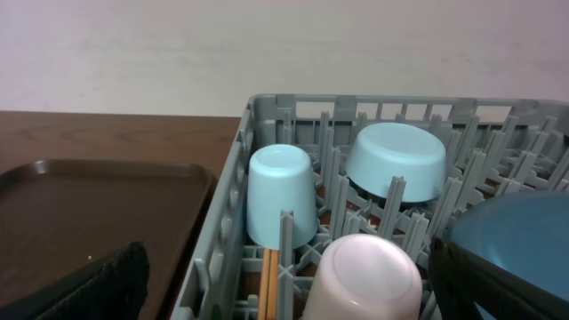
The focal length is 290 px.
the pink cup seen at x=369, y=276 → the light blue cup seen at x=280, y=193 length:
11.4 centimetres.
the pink cup seen at x=369, y=276 or the light blue cup seen at x=280, y=193 farther away:
The light blue cup.
the spot at x=65, y=151 vs the spot at x=241, y=291 closest:
The spot at x=241, y=291.
depth to the spot at x=135, y=123:
58.9 centimetres.
the spot at x=164, y=140 / the spot at x=241, y=291 distance:
35.2 centimetres.
